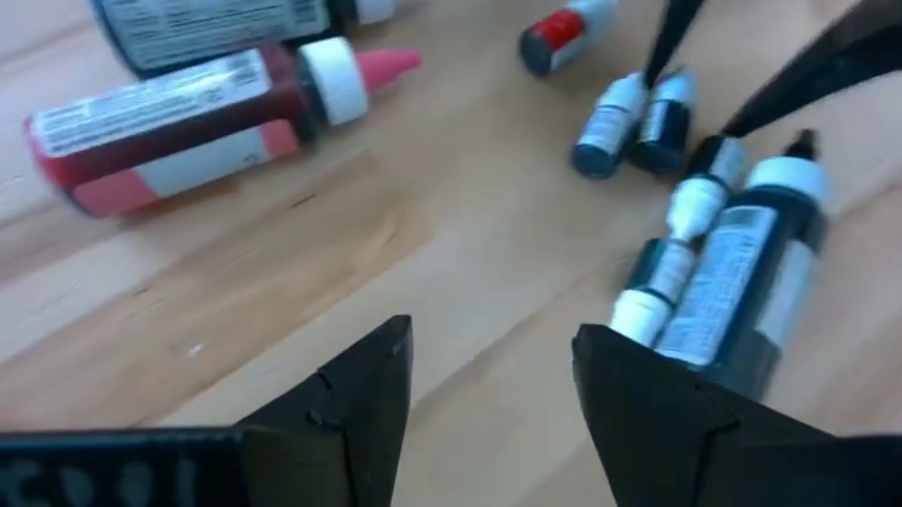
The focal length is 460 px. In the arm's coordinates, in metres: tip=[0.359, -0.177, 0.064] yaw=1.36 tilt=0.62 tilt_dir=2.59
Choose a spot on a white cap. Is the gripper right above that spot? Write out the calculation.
White cap: at (327, 55)
Going straight down, the gripper lands at: (449, 346)
Gap right in the image ≈ -0.046 m
Gap up in the image ≈ 0.092 m
Image right, in the arm's axes = (cos(yaw), sin(yaw)) = (cos(1.36), sin(1.36)) = (0.209, 0.978)
Image up, in the arm's axes = (-sin(yaw), cos(yaw)) = (-0.978, 0.209)
Move = gap right × image right + gap up × image up = -0.046 × (0.209, 0.978) + 0.092 × (-0.978, 0.209) = (-0.100, -0.026) m
New position = tip + move = (0.359, -0.177) + (-0.100, -0.026) = (0.259, -0.203) m
Distance to move = √((-0.100)² + (-0.026)²) = 0.103 m
Lined up (within 0.02 m)? 0.103 ≥ 0.02, so no
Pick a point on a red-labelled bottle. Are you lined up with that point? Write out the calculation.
Red-labelled bottle: at (130, 147)
Going straight down, the gripper lands at: (449, 346)
Gap right in the image ≈ -0.099 m
Gap up in the image ≈ 0.055 m
Image right, in the arm's axes = (cos(yaw), sin(yaw)) = (cos(1.36), sin(1.36)) = (0.209, 0.978)
Image up, in the arm's axes = (-sin(yaw), cos(yaw)) = (-0.978, 0.209)
Move = gap right × image right + gap up × image up = -0.099 × (0.209, 0.978) + 0.055 × (-0.978, 0.209) = (-0.074, -0.085) m
New position = tip + move = (0.359, -0.177) + (-0.074, -0.085) = (0.285, -0.262) m
Distance to move = √((-0.074)² + (-0.085)²) = 0.113 m
Lined up (within 0.02 m)? 0.113 ≥ 0.02, so no
